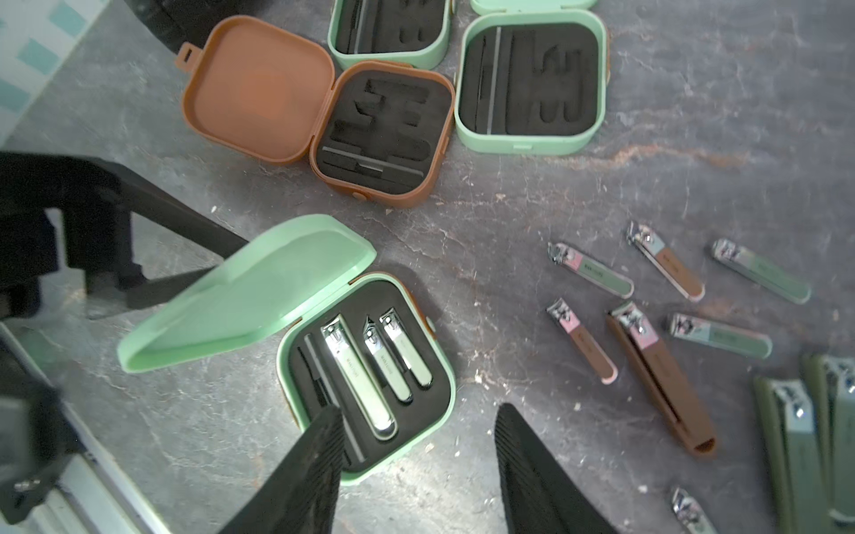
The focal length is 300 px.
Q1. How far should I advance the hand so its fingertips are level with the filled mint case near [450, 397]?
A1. 8.3 cm

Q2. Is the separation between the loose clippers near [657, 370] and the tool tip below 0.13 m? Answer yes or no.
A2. no

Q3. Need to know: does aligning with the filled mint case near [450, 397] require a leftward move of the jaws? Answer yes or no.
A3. no

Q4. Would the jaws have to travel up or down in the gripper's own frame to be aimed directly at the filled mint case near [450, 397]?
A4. down

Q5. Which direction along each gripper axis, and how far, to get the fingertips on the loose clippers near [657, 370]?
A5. right: 14.3 cm, then down: 5.0 cm, then forward: 7.4 cm

